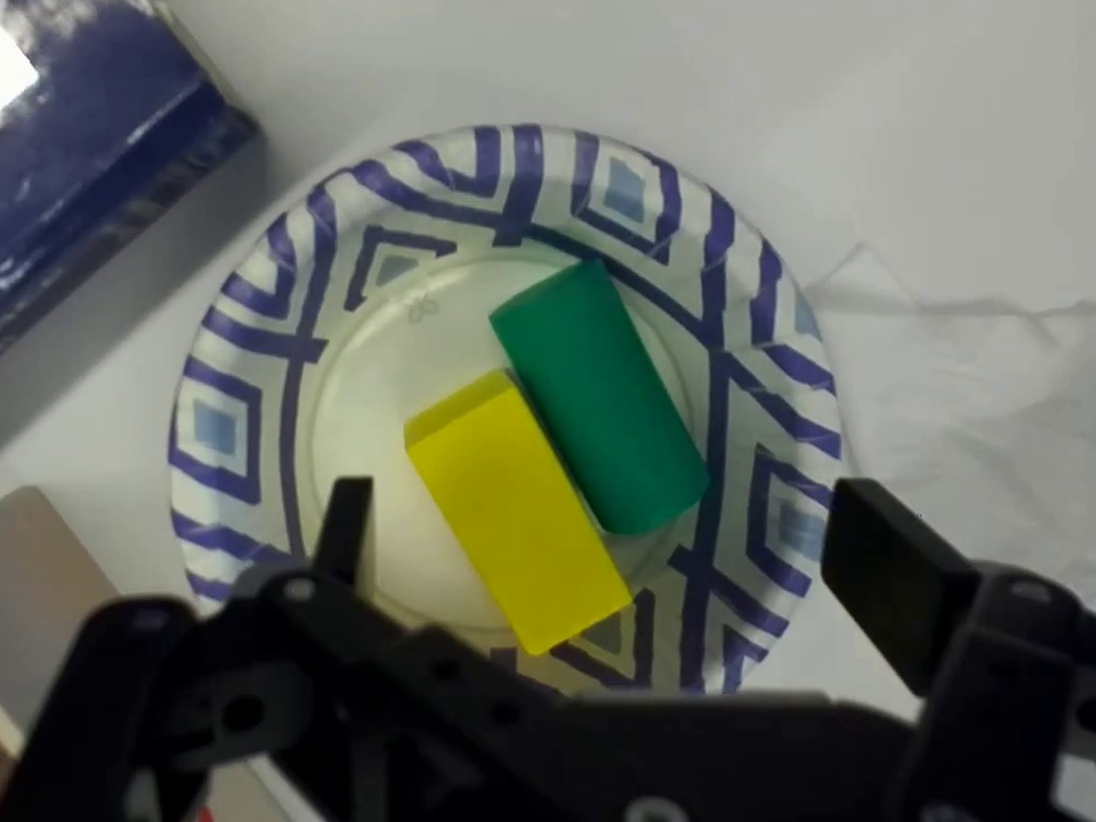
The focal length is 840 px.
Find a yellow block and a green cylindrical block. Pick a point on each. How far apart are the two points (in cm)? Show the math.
Yellow block: pixel (477, 449), depth ≈ 19.4 cm
Green cylindrical block: pixel (585, 369), depth ≈ 19.6 cm
Difference across the image ≈ 3.1 cm
Depth difference = 19.6 - 19.4 = 0.2 cm
Total distance = √(difference across the image² + depth difference²) = √(3.1² + 0.2²) = 3.1 cm
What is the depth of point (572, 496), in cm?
19.6
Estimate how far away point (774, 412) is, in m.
0.19
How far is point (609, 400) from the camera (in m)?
0.20
